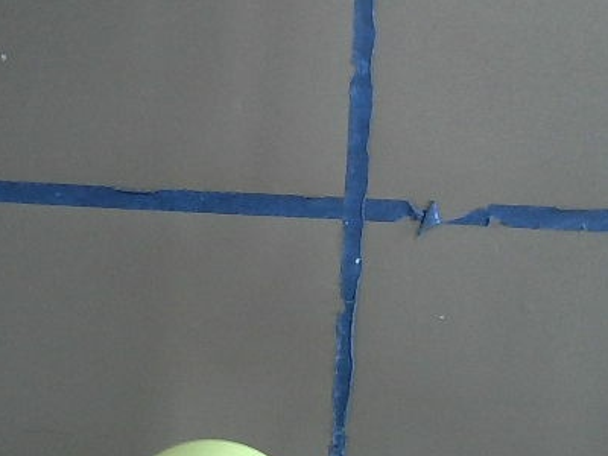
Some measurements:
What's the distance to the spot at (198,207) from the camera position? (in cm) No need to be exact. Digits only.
32
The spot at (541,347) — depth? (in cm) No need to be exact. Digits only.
32
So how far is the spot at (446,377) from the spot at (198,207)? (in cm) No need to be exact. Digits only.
14
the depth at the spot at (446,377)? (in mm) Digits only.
324
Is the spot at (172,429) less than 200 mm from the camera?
No
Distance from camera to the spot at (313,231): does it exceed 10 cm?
Yes
